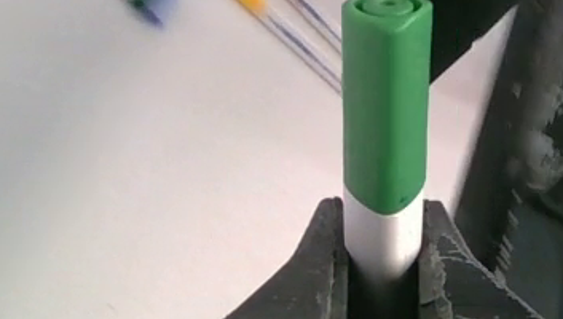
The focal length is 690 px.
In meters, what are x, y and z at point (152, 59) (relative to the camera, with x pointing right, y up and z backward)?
(-0.077, 0.062, -0.439)

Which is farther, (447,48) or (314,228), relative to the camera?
(447,48)

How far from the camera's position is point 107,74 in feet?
1.39

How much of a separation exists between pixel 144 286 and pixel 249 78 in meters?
0.16

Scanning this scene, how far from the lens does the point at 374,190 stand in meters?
0.10

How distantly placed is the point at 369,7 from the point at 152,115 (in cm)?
33.5

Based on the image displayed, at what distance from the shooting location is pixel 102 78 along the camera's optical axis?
421 millimetres

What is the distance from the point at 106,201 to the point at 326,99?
15.8cm

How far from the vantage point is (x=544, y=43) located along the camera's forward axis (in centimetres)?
11.4

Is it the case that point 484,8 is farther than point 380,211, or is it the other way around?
point 484,8

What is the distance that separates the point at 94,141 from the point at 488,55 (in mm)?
313

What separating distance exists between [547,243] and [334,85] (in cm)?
18.0

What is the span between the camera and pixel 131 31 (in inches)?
17.61

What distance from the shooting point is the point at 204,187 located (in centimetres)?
40.0

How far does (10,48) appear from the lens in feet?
1.36

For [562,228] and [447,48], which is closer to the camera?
[447,48]

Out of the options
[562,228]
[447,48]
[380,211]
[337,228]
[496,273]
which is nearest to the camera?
[380,211]

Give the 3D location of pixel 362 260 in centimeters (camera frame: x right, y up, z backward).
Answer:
(1.3, -1.6, -10.7)

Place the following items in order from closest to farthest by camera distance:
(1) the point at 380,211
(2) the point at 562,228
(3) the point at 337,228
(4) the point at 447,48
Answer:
(1) the point at 380,211, (3) the point at 337,228, (4) the point at 447,48, (2) the point at 562,228

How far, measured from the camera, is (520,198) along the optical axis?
453mm

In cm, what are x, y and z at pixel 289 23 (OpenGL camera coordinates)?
(0.7, 9.7, -48.7)

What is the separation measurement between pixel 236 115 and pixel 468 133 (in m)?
0.17

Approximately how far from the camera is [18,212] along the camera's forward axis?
0.36 metres
